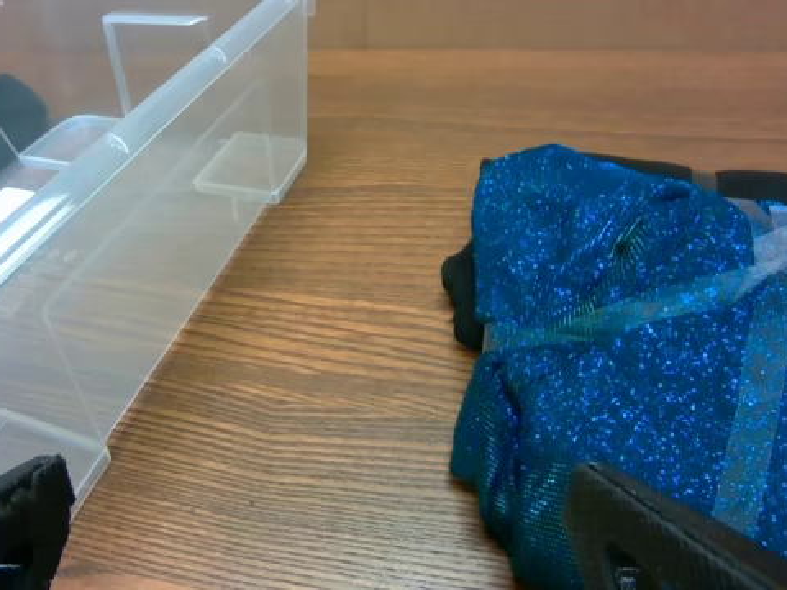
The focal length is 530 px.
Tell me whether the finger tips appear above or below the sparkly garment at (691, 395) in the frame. Below
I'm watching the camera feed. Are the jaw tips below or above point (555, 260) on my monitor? Below
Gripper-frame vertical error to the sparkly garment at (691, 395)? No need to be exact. Down by 3 centimetres
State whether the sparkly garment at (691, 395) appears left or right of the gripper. Right
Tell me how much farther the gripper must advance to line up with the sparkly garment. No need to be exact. 7 centimetres
